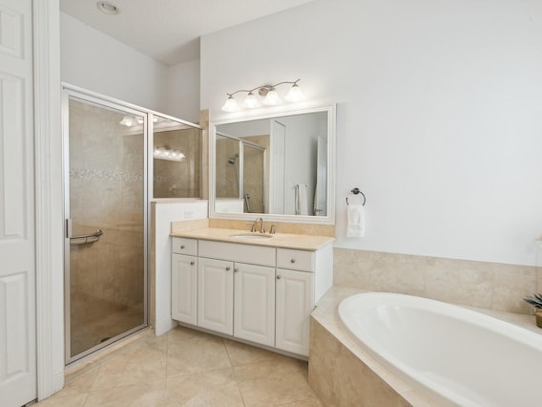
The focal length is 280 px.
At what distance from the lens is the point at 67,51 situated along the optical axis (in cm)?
248

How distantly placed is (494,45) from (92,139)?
9.46 feet

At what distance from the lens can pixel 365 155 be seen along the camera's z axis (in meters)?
2.22

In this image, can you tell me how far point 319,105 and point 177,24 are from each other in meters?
1.61

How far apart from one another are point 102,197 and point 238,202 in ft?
3.85

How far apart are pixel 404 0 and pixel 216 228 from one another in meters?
2.48

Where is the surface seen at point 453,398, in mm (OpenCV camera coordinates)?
(664, 710, 1018)

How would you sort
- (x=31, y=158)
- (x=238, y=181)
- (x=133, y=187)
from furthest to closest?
1. (x=238, y=181)
2. (x=133, y=187)
3. (x=31, y=158)

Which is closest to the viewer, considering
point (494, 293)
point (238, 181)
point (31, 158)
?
point (31, 158)

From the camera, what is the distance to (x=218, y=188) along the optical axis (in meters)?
2.89

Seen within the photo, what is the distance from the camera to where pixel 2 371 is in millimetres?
1496

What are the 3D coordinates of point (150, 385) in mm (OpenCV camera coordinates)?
(-785, 1179, 1784)

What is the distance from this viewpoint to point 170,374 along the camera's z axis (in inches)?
74.5

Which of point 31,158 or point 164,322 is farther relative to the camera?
point 164,322

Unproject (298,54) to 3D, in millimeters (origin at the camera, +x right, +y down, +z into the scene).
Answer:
(238, -1315, 2459)

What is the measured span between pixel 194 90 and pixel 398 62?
2277 millimetres

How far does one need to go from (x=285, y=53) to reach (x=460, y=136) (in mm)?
1587

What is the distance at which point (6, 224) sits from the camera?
1507 mm

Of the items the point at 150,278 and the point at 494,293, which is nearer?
the point at 494,293

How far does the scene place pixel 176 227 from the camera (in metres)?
2.53

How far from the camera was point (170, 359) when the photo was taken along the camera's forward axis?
2.07 m

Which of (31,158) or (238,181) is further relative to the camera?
(238,181)

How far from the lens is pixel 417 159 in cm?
207
